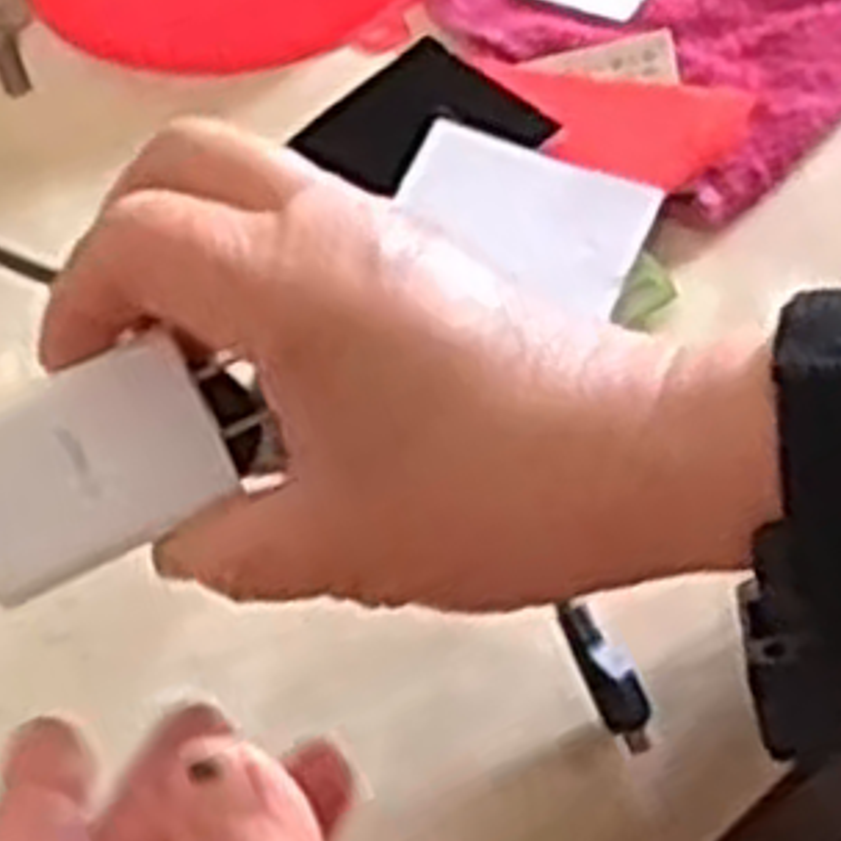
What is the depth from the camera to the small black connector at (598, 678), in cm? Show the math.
Edges: (574, 603), (645, 751)
Real size across the view ≈ 3.4 cm
Size in pixels = √((645 − 574)² + (751 − 603)²) = 164 px
Focal length ≈ 1940 px
Depth = focal length × real size / size in pixels = 1940 × 3.4 / 164 = 40.2 cm
